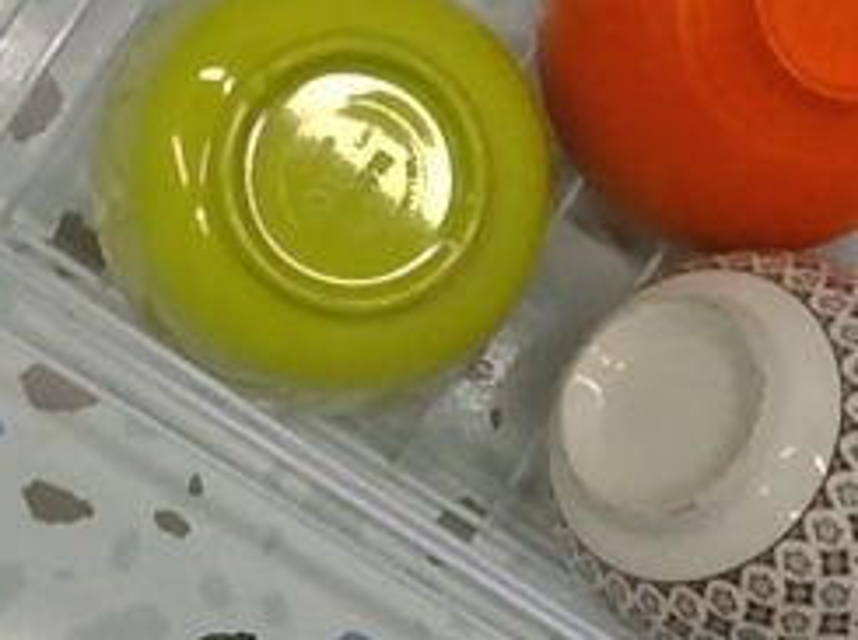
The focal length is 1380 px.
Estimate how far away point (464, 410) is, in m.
0.39
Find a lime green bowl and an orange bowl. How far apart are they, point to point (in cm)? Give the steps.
Lime green bowl: pixel (320, 159), depth: about 29.5 cm
Orange bowl: pixel (758, 61), depth: about 31.1 cm
Difference across the image: about 10.0 cm
Depth difference = 31.1 - 29.5 = 1.6 cm
Straight-line distance = sqrt(difference across the image^2 + depth difference^2) = sqrt(10.0^2 + 1.6^2) = 10.1 cm
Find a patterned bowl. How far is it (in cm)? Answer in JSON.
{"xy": [789, 456], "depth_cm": 29.6}
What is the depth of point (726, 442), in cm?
30.0
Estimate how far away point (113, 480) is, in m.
0.38
